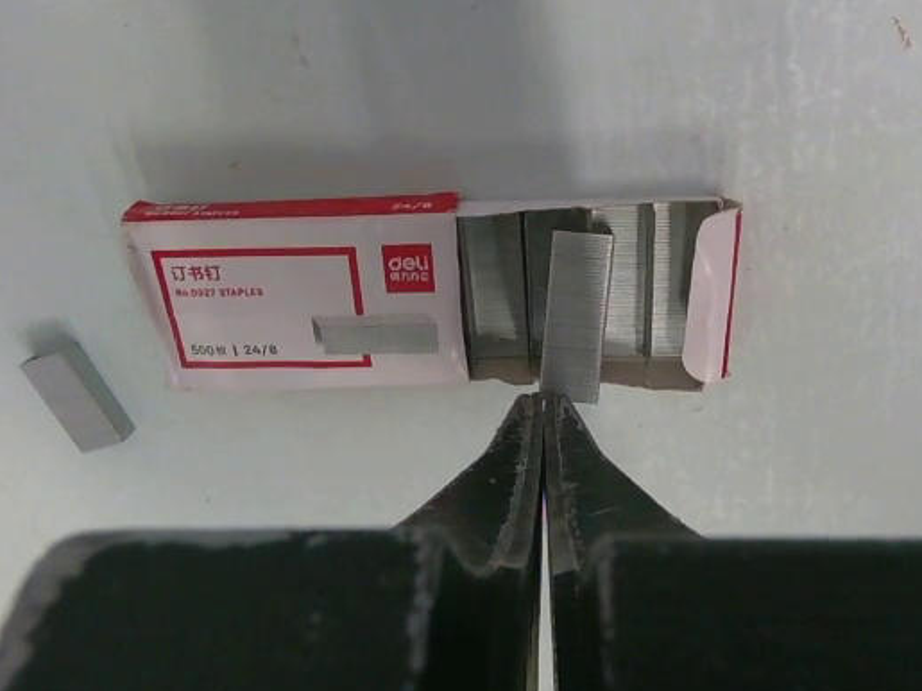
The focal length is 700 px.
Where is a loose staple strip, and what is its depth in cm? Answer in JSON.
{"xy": [77, 396], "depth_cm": 16.5}
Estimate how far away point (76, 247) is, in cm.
15.2
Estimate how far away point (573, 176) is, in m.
0.14
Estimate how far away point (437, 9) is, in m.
0.13
